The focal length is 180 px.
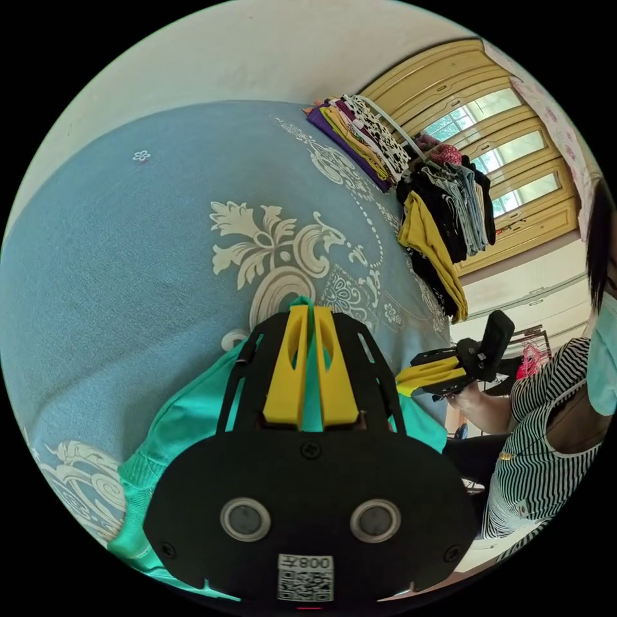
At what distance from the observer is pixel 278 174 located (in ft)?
0.917

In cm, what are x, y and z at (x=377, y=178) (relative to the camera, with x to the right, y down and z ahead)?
(27.1, -55.7, 58.6)

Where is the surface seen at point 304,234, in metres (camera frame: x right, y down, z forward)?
(-0.012, -0.129, 0.276)

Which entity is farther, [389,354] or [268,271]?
[389,354]

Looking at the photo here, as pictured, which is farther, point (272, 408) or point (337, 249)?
point (337, 249)

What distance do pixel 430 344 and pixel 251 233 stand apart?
0.554 meters

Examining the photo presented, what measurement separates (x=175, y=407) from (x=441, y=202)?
106.0cm

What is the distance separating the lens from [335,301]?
280 millimetres

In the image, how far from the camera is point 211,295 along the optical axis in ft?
0.564

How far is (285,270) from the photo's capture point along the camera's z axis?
236mm

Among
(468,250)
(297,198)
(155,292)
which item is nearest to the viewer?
(155,292)

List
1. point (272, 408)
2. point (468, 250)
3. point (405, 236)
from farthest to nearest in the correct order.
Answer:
point (468, 250) > point (405, 236) > point (272, 408)

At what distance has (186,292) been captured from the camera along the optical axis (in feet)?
0.514

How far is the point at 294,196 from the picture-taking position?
288mm

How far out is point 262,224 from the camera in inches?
9.13

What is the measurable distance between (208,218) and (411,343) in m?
0.476

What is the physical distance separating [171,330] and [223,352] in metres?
0.057

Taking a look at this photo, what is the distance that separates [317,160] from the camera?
0.381 m

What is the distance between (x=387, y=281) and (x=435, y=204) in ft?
2.053

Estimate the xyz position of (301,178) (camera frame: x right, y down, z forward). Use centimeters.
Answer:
(-2.0, -28.7, 31.6)

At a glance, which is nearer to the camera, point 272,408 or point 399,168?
point 272,408

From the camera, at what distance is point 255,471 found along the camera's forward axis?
1.59 inches

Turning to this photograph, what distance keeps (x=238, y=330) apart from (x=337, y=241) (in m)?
0.246
